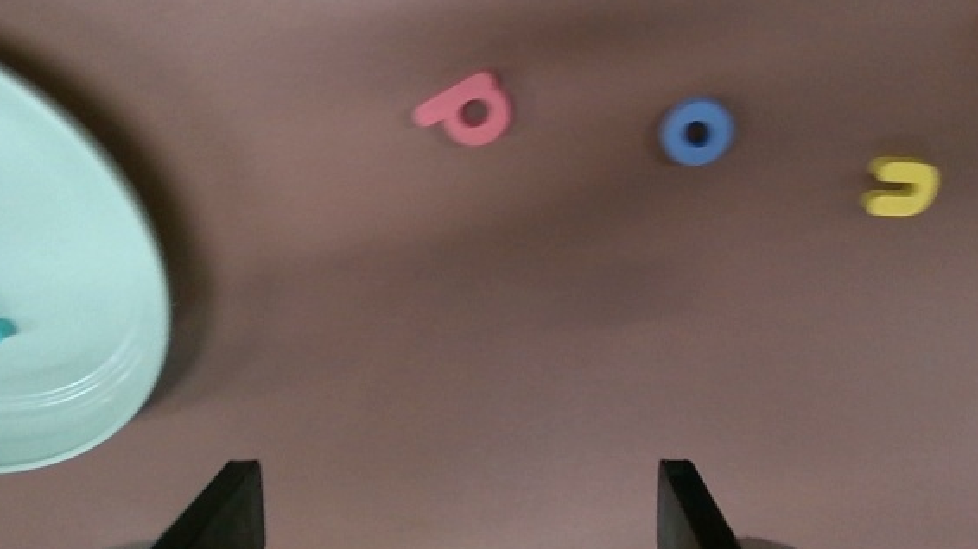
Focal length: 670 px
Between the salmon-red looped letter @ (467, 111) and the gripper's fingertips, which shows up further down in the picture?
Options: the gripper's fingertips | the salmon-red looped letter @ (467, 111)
the gripper's fingertips
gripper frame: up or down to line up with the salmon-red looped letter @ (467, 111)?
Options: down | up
up
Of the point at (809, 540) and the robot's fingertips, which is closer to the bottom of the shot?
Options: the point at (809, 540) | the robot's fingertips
the point at (809, 540)
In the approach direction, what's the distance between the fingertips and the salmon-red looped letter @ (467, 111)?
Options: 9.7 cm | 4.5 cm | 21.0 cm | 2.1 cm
9.7 cm
